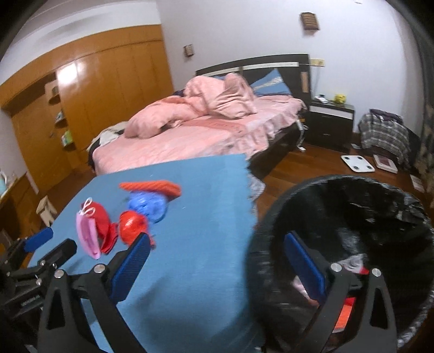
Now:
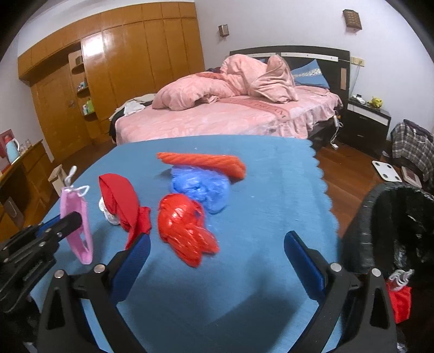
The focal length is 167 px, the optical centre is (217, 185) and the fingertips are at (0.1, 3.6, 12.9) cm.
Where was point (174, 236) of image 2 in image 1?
[126, 238]
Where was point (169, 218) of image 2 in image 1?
[124, 228]
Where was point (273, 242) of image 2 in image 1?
[193, 237]
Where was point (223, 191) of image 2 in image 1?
[160, 206]
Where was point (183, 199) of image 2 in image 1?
[132, 214]
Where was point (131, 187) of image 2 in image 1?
[103, 209]
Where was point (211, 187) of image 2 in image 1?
[151, 204]
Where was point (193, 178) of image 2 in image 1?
[141, 199]
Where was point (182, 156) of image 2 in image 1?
[134, 184]
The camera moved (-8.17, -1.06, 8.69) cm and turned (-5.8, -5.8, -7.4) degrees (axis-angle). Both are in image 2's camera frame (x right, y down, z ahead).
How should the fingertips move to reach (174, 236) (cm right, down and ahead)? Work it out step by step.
Match in image 1: (126, 238)
Lens distortion: too large to triangulate
Estimated depth ≈ 15.6 cm
Right of the camera ≈ -4.3 cm
Down from the camera ≈ 5.1 cm
From the fingertips = (right, down, depth) - fingertips = (-4.3, 5.1, 15.6) - (0.1, 3.6, 12.9) = (-4.4, 1.5, 2.7) cm
Between the fingers? no
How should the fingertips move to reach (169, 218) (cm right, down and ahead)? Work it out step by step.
Match in image 1: (124, 228)
Lens distortion: too large to triangulate
Estimated depth ≈ 16.7 cm
Right of the camera ≈ -4.9 cm
Down from the camera ≈ 3.5 cm
From the fingertips = (right, down, depth) - fingertips = (-4.9, 3.5, 16.7) - (0.1, 3.6, 12.9) = (-5.0, -0.1, 3.8) cm
Between the fingers? no
